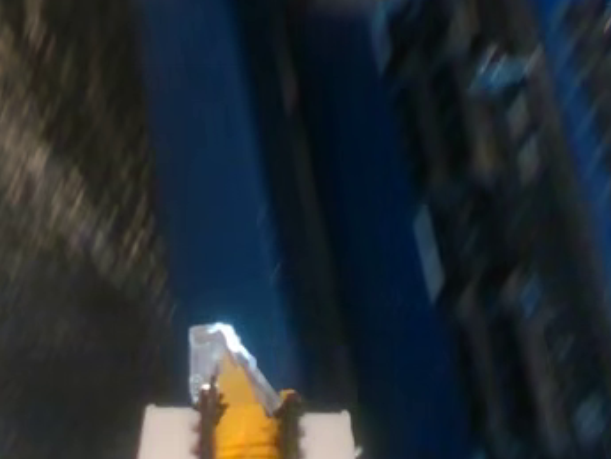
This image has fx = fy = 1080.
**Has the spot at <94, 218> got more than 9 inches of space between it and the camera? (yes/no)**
Yes.

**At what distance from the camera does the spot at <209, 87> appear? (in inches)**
22.6 inches.

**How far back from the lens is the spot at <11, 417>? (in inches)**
18.0 inches.

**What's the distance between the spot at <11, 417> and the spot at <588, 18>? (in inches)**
11.2 inches.

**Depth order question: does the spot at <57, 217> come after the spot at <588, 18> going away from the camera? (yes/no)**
Yes.

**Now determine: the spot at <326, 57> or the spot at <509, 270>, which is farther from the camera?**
The spot at <326, 57>.

